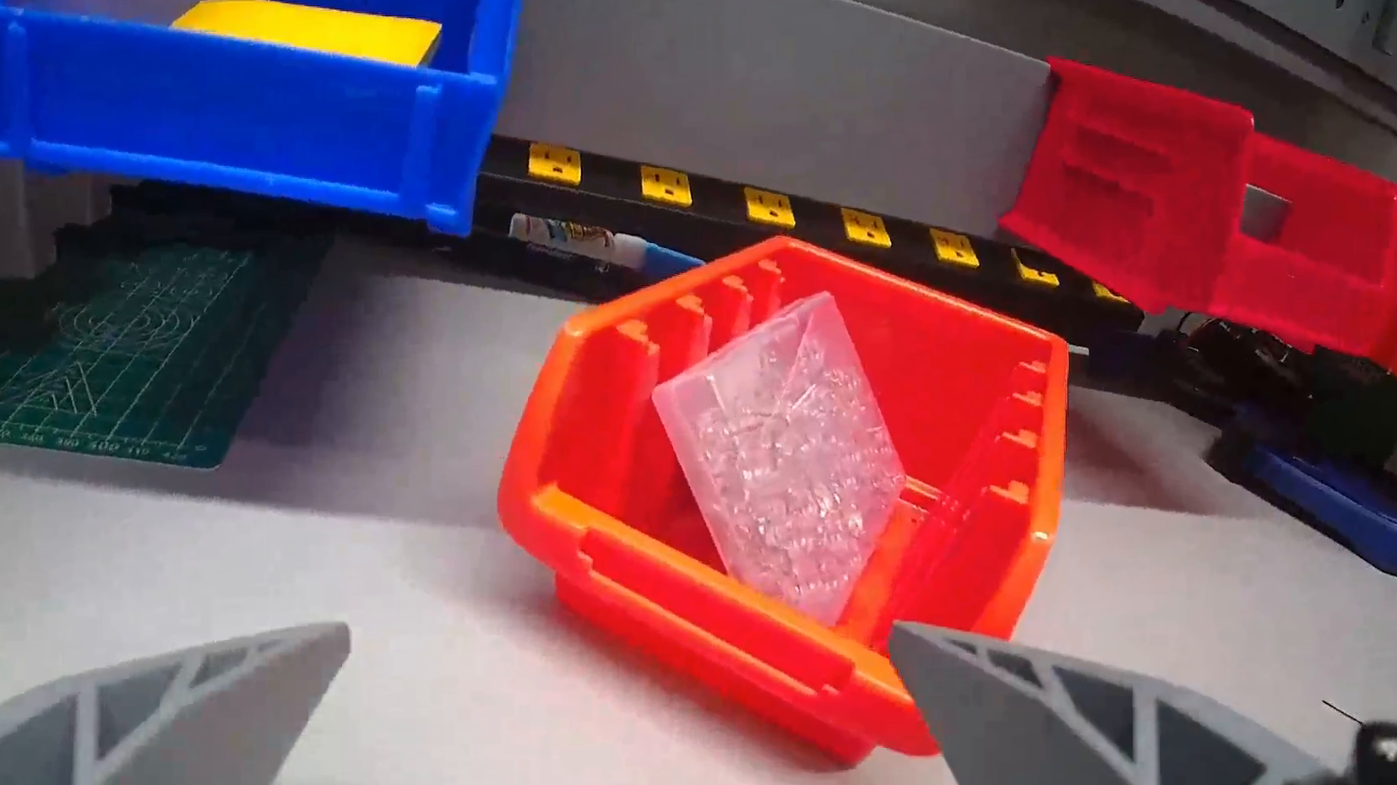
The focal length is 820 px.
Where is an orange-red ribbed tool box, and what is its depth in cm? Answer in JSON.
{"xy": [698, 616], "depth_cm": 16.7}
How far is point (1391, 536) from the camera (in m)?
0.330
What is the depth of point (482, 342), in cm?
33.4
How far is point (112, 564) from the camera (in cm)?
18.2
